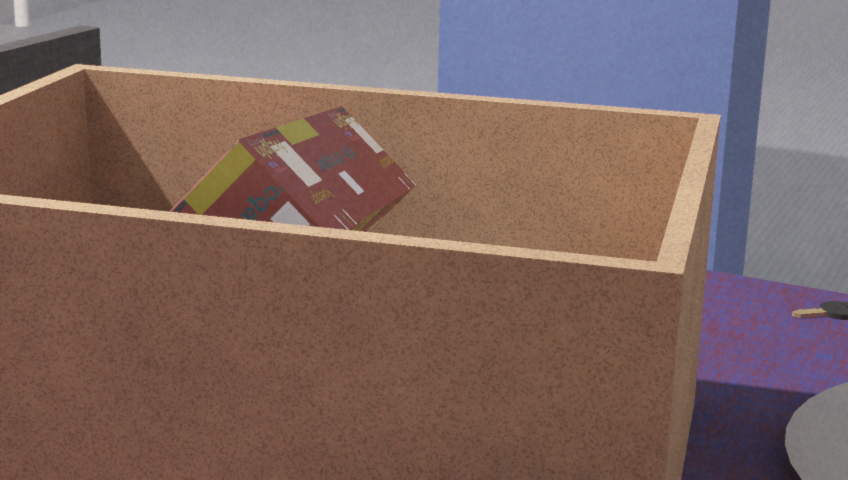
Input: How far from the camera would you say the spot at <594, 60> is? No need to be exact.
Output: about 233 centimetres
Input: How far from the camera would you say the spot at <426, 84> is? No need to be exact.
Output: about 445 centimetres
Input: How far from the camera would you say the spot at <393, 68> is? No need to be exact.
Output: about 467 centimetres
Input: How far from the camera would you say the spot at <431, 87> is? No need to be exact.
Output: about 441 centimetres
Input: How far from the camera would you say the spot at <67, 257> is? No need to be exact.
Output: about 59 centimetres
